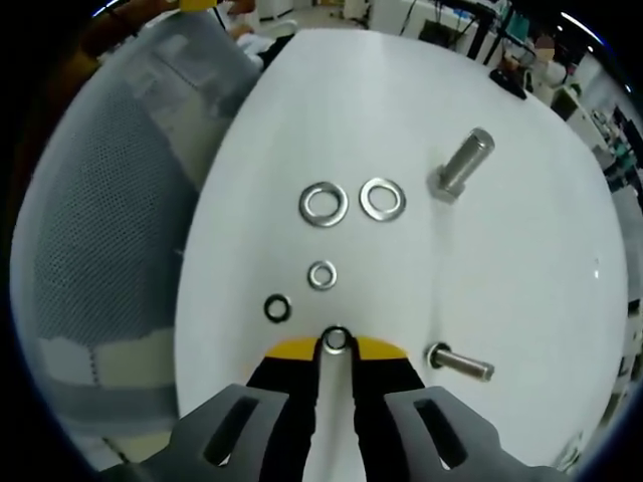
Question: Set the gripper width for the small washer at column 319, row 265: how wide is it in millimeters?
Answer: 19 millimetres.

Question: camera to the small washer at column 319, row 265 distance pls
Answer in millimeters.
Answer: 141 millimetres.

